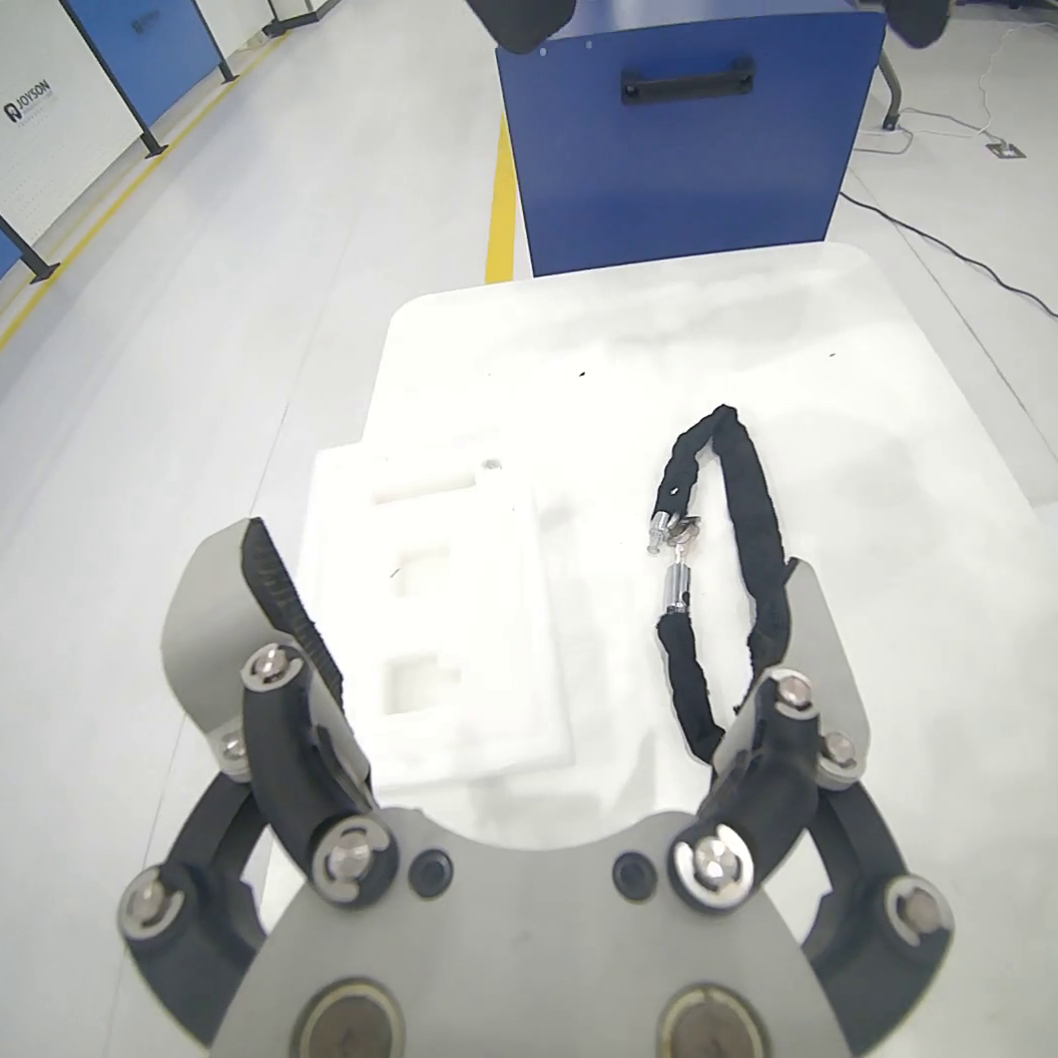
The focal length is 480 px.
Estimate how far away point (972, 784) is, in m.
0.277
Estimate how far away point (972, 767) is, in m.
0.282
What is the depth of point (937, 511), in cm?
37.5
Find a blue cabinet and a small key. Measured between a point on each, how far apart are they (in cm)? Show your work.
Blue cabinet: at (684, 131), depth ≈ 52.7 cm
Small key: at (680, 530), depth ≈ 39.5 cm
Difference across the image ≈ 46.3 cm
Depth difference = 52.7 - 39.5 = 13.2 cm
Total distance = √(difference across the image² + depth difference²) = √(46.3² + 13.2²) = 48.1 cm
